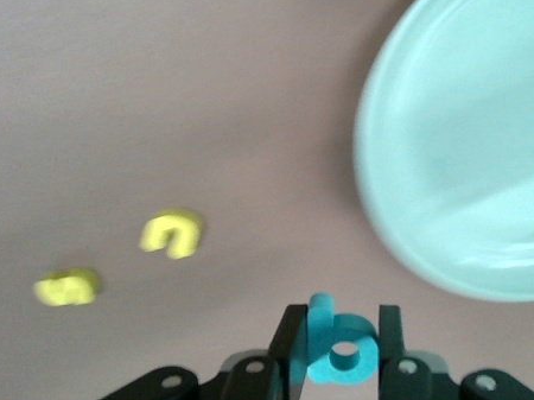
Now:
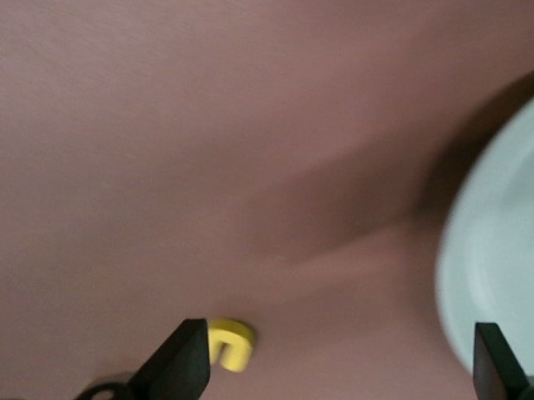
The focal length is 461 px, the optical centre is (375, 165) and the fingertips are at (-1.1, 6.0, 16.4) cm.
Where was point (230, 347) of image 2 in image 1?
[179, 232]
